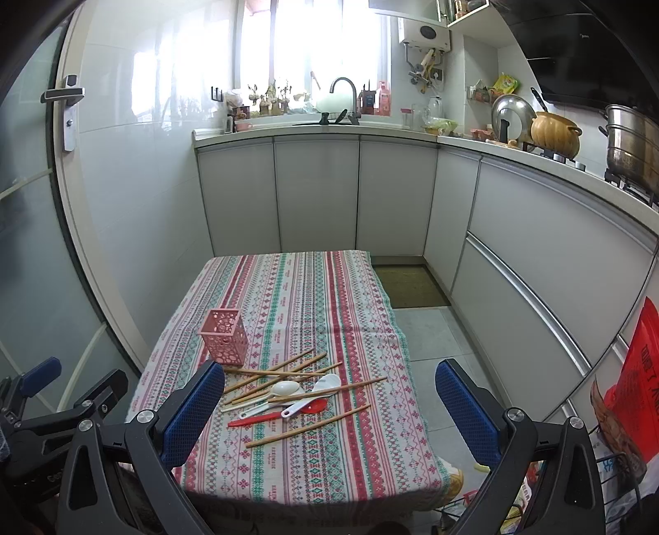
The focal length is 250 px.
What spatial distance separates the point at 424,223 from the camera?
1314 mm

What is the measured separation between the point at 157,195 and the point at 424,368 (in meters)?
1.22

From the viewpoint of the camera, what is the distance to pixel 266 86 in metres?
1.33

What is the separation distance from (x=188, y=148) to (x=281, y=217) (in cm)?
61.1

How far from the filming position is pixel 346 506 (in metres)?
0.29

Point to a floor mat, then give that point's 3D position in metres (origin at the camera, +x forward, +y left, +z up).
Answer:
(412, 285), at (1.331, -0.440, 0.018)

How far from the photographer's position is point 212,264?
872 mm

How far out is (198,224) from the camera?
1.14m

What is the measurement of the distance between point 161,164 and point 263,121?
0.95 metres

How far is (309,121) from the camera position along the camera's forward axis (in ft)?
4.72

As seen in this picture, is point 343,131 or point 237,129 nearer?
point 343,131

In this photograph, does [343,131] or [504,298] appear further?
[343,131]

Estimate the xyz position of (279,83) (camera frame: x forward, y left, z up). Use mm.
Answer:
(1319, 358, 1444)

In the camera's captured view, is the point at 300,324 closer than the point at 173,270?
Yes

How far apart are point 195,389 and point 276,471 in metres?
0.35

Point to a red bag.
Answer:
[634, 370]

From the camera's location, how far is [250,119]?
4.546ft

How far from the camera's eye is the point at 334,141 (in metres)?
1.05

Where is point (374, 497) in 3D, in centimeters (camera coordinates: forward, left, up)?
(29.4, -6.8, -32.8)
